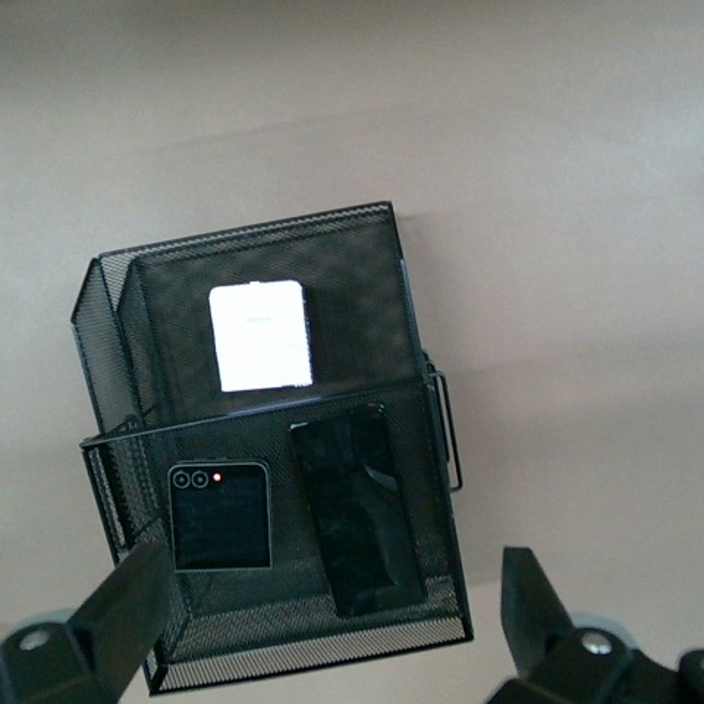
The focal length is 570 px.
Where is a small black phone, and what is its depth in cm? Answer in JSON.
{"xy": [219, 499], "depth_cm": 41.0}
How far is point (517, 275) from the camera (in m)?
0.53
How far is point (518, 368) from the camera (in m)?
0.54
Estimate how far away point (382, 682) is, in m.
0.58
